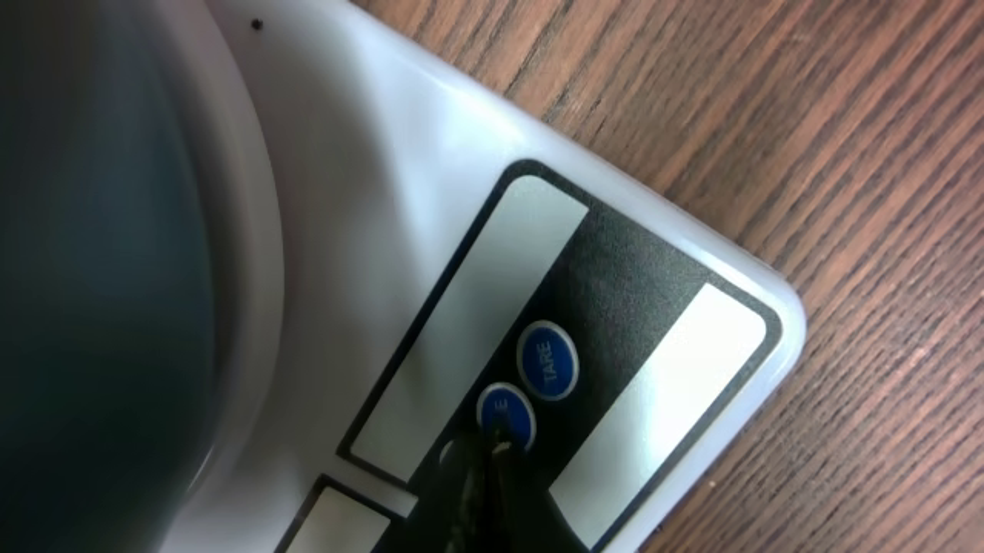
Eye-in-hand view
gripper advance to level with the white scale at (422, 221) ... 12 millimetres
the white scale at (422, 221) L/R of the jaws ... Left
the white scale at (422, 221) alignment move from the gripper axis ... Left by 11 millimetres, then up by 43 millimetres
